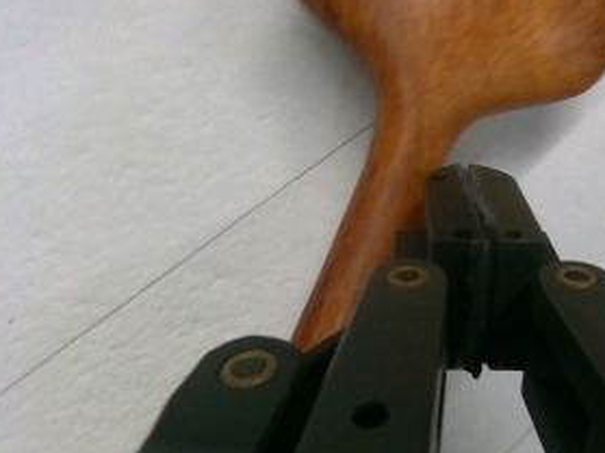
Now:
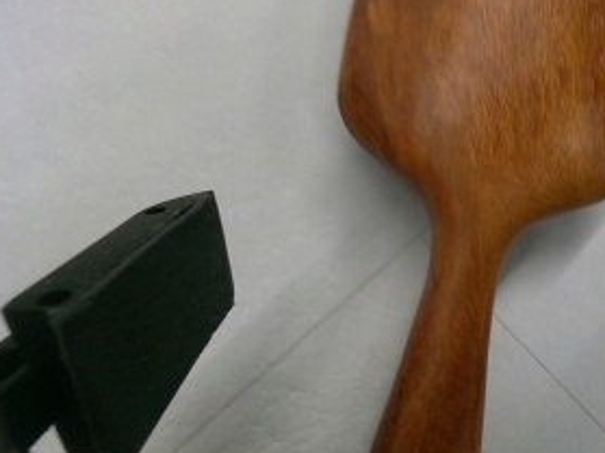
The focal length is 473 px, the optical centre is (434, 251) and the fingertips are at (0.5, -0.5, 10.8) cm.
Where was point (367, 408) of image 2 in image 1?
[299, 302]
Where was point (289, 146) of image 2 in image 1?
[228, 9]
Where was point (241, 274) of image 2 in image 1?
[168, 148]
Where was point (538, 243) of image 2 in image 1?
[496, 147]
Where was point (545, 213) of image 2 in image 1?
[501, 104]
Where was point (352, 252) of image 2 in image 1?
[294, 136]
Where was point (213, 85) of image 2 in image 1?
out of view
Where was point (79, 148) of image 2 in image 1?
out of view
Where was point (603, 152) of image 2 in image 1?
[572, 42]
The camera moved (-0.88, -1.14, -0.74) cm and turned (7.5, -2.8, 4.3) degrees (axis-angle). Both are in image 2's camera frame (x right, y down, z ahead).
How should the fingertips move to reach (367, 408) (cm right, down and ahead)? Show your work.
Same point in image 1: (299, 302)
Lens distortion: small
Without the rotation = (299, 302) rotated by (-7.5, 2.8, -4.3) degrees = (327, 374)
Shift in x = 327 - 367 = -40 px
Pixels from centre = 327 - 434 = -107 px
Depth = (focal length * move right - pixels from centre * move ahead) / shift = (473 * (-0.88) - (-107) * (-0.74)) / (-40) = (-416.24 - 79.18) / (-40) = -495.42 / (-40) = 12.4 cm
Right of the camera = (x - centre x) * depth / focal length = (367 - 434) * 12.4 / 473 = -1.8 cm
Down from the camera = (y - centre y) * depth / focal length = (408 - 251) * 12.4 / 473 = 4.1 cm
Offset = (right, down, depth) - fingertips = (-1.8, 4.1, 12.4) - (0.5, -0.5, 10.8) = (-2.3, 4.6, 1.6) cm
Between the fingers? no
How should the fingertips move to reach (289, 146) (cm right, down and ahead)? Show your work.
Same point in image 1: (228, 9)
Lens distortion: small
Without the rotation = (228, 9) rotated by (-7.5, 2.8, -4.3) degrees = (251, 100)
Shift in y = 100 - 146 = -46 px
Pixels from centre = 100 - 251 = -151 px
Depth = (focal length * move down - pixels from centre * move ahead) / shift = (473 * (-1.14) - (-151) * (-0.74)) / (-46) = (-539.22 - 111.74) / (-46) = -650.96 / (-46) = 14.2 cm
Right of the camera = (x - centre x) * depth / focal length = (289 - 434) * 14.2 / 473 = -4.4 cm
Down from the camera = (y - centre y) * depth / focal length = (146 - 251) * 14.2 / 473 = -3.2 cm
Offset = (right, down, depth) - fingertips = (-4.4, -3.2, 14.2) - (0.5, -0.5, 10.8) = (-4.9, -2.7, 3.4) cm
Between the fingers? no
